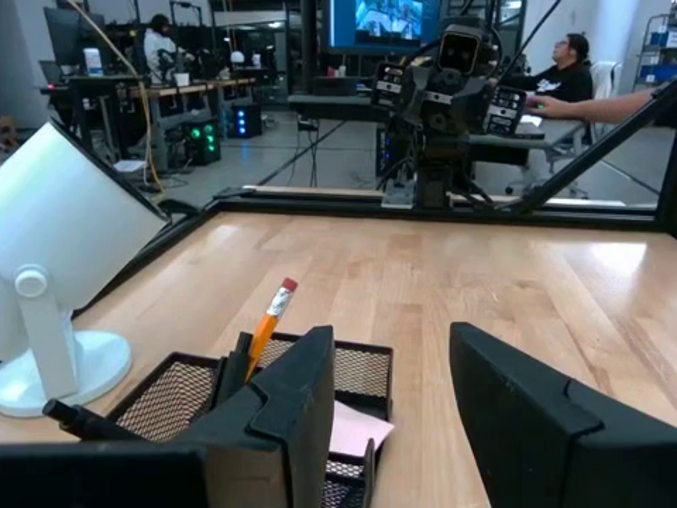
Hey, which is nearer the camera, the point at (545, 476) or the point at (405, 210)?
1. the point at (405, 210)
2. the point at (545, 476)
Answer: 2. the point at (545, 476)
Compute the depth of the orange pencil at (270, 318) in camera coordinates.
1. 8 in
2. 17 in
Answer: 1. 8 in
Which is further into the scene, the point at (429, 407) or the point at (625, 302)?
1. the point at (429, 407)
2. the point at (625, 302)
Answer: 2. the point at (625, 302)
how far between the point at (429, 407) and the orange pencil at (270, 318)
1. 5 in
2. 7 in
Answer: 2. 7 in
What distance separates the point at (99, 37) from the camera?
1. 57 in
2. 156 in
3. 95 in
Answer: 2. 156 in
